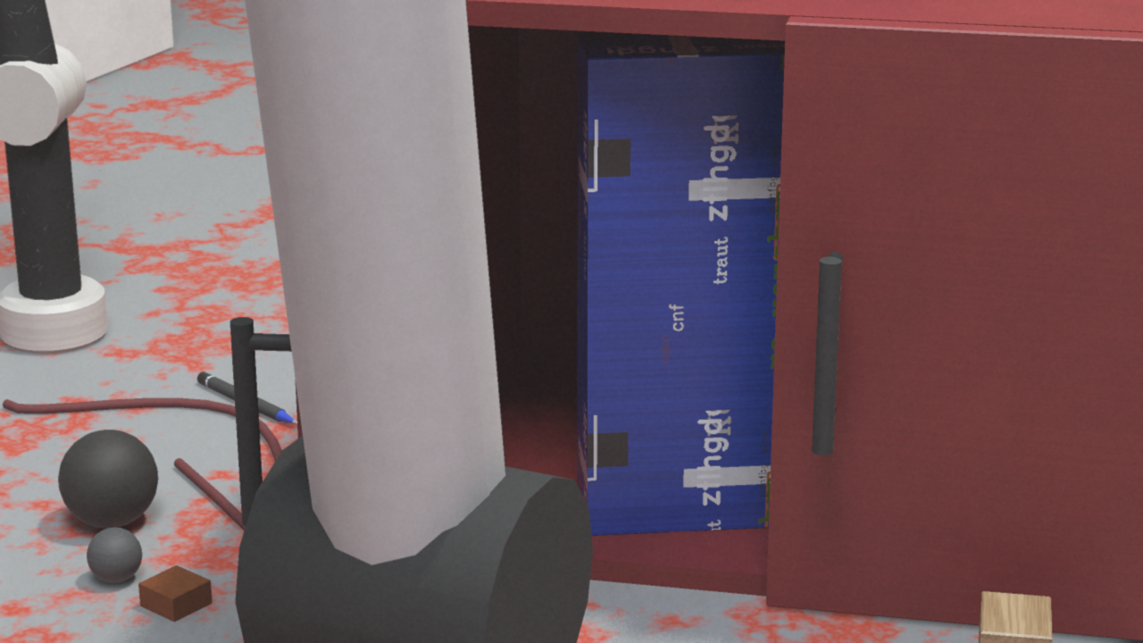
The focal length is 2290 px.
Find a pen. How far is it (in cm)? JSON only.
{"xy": [229, 392], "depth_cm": 149.3}
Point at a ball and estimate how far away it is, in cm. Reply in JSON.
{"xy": [108, 479], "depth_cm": 129.2}
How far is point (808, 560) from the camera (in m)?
1.22
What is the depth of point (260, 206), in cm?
185.9
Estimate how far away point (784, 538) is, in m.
1.22
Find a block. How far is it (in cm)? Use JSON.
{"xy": [175, 593], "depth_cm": 122.0}
